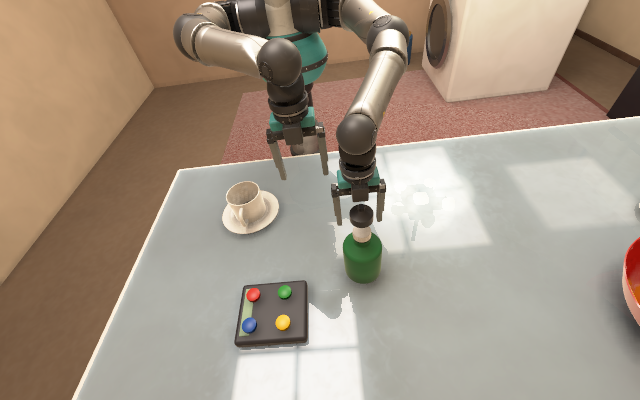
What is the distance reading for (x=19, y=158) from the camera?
2049 mm

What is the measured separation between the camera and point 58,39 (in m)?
2.449

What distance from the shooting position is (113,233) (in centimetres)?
205.4

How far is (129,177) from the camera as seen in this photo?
248.5 centimetres

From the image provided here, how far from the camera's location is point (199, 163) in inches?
98.49

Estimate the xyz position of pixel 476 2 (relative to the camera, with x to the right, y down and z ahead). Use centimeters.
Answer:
(112.4, -141.9, 208.5)

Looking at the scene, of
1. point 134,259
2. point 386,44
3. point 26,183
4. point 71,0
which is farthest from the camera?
point 71,0

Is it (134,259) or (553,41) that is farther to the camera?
(553,41)

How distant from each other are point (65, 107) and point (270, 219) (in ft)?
8.783

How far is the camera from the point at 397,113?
2.641 metres

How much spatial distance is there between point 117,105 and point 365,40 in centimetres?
332.3

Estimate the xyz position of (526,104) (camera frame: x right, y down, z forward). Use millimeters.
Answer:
(1777, -822, 2497)

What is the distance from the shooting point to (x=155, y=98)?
3.515 meters

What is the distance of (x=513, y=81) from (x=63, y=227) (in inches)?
150.10

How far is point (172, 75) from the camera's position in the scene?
3627 mm

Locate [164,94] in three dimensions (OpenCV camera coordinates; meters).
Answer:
(-1.909, -1.295, 3.563)

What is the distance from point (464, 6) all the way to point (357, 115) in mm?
2312

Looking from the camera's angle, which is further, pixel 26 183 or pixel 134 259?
pixel 26 183

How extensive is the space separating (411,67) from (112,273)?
132.37 inches

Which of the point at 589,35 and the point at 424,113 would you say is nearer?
the point at 424,113

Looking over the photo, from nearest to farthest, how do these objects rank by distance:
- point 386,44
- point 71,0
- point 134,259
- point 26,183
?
point 386,44 → point 134,259 → point 26,183 → point 71,0

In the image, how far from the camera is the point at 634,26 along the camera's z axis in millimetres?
2697

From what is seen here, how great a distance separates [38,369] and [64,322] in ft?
0.768
